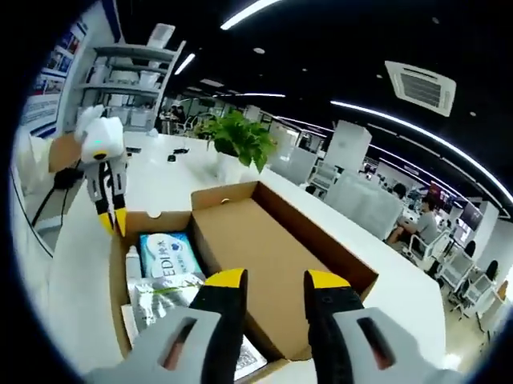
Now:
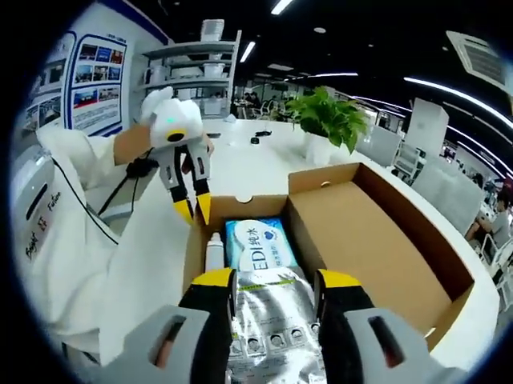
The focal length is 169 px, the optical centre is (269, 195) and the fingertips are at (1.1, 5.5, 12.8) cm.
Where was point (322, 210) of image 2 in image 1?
[221, 224]
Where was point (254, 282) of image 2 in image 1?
[165, 286]
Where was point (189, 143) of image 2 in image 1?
[111, 160]
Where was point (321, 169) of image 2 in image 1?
[221, 187]
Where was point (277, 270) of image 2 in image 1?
[184, 275]
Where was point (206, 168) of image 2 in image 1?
[123, 184]
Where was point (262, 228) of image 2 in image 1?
[170, 241]
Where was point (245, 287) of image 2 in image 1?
[158, 290]
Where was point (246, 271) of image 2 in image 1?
[158, 277]
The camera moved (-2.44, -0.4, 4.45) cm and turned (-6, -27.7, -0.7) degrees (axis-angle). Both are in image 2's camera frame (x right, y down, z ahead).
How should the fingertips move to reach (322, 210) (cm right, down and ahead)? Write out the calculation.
Match in image 1: (221, 224)
Lens distortion: too large to triangulate
Depth by eye ≈ 25.4 cm
Right of the camera ≈ 8.3 cm
Down from the camera ≈ 2.2 cm
From the fingertips = (right, down, depth) - fingertips = (8.3, 2.2, 25.4) - (1.1, 5.5, 12.8) = (7.2, -3.3, 12.6) cm
Between the fingers? no
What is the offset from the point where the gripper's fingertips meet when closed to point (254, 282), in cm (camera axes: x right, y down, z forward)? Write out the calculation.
Match in image 1: (165, 286)
Lens distortion: too large to triangulate
Depth by eye ≈ 17.7 cm
Right of the camera ≈ -1.7 cm
Down from the camera ≈ 10.1 cm
From the fingertips = (right, down, depth) - fingertips = (-1.7, 10.1, 17.7) - (1.1, 5.5, 12.8) = (-2.8, 4.6, 4.9) cm
Between the fingers? no
